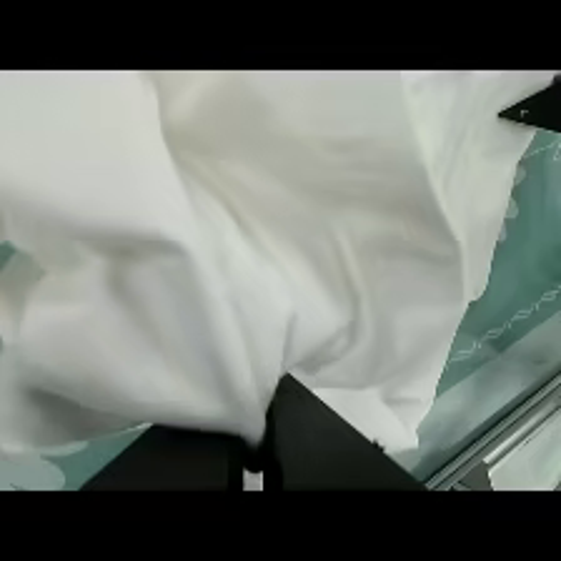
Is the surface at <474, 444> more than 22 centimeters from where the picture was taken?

yes

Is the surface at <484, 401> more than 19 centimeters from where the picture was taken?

yes

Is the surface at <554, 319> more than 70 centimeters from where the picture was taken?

no

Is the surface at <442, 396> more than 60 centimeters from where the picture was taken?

no

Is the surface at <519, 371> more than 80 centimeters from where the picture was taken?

no

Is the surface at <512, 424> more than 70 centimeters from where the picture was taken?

no

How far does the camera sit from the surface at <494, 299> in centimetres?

41.3 centimeters

